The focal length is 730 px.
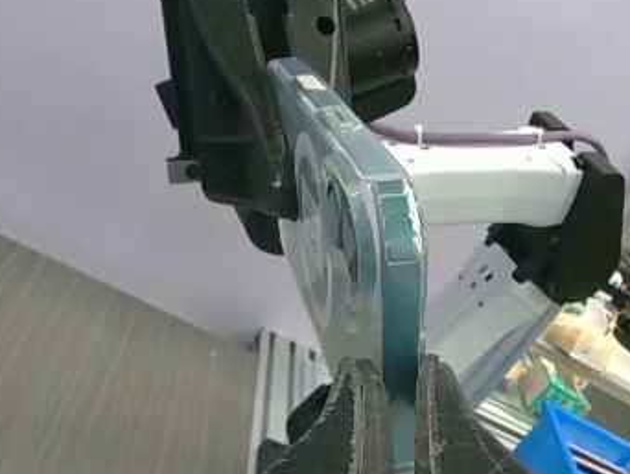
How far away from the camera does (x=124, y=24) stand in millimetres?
776

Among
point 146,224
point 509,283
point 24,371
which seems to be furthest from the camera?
point 146,224

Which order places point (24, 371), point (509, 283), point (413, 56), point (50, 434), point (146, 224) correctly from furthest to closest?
1. point (146, 224)
2. point (24, 371)
3. point (50, 434)
4. point (509, 283)
5. point (413, 56)

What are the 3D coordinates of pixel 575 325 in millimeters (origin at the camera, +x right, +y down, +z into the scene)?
(528, 178, 1406)

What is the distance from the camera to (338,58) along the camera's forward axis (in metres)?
0.28

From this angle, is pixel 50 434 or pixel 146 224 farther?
pixel 146 224

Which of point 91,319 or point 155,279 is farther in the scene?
point 155,279

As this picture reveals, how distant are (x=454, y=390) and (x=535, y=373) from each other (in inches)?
46.20

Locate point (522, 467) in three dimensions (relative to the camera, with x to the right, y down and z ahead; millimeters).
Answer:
(26, 29, 86)

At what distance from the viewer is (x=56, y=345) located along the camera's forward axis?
0.72 metres

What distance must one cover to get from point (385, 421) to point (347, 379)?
0.063 feet

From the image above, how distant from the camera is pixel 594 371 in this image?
54.89 inches

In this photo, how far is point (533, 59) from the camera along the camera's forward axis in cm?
78.6

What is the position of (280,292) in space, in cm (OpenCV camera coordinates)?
(-4.0, 6.9, 90.8)

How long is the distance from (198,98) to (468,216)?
0.806 feet

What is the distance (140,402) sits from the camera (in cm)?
72.0

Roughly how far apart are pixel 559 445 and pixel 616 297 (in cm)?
69.9

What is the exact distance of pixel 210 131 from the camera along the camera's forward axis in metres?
0.29

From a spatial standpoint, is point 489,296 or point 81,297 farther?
point 81,297

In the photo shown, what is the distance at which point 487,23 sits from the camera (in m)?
0.77

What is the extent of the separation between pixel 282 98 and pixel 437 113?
1.974 feet

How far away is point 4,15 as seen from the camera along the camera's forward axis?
2.538 ft

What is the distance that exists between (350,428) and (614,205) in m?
0.46
